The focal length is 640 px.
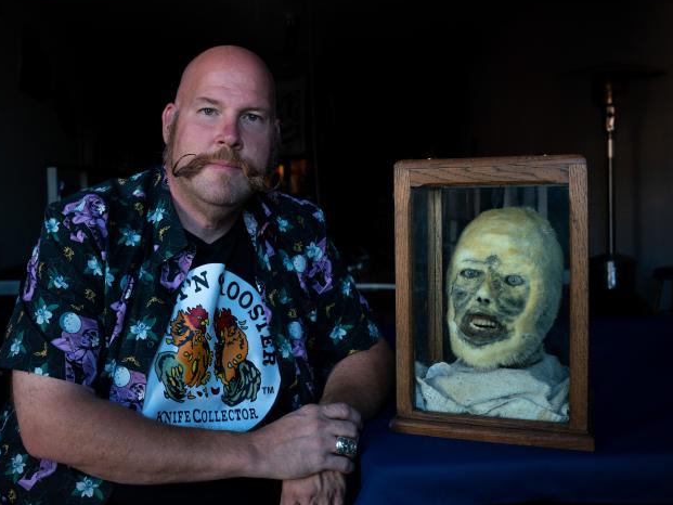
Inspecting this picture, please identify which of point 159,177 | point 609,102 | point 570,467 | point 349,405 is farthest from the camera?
point 609,102

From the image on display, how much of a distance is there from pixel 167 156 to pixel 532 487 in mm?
928

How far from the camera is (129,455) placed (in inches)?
39.0

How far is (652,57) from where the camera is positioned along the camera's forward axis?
4.86 metres

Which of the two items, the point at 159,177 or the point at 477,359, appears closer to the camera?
the point at 477,359

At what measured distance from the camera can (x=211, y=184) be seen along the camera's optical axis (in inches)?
48.0

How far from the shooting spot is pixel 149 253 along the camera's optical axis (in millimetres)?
1185

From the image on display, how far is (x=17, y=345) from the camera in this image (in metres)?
0.99

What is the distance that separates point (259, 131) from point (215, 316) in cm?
39

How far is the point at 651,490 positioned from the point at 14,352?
3.04 feet

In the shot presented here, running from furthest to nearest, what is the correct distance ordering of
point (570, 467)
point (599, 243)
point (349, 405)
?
point (599, 243), point (349, 405), point (570, 467)

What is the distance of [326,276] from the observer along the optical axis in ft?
4.52

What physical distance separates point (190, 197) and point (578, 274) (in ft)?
2.40

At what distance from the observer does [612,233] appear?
15.4 feet

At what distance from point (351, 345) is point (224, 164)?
1.45 ft

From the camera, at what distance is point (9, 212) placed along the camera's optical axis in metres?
5.80

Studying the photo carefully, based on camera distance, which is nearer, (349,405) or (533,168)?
(533,168)

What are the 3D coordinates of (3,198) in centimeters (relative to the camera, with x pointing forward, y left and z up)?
(571, 309, 49)

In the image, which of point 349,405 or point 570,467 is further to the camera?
point 349,405

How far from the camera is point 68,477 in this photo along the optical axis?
1.06 metres

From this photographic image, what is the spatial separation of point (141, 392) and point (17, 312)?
0.25m

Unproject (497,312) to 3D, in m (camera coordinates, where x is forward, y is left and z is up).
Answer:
(0.92, -0.22, -0.08)

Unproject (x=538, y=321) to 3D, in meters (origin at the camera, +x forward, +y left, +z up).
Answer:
(0.92, -0.28, -0.09)
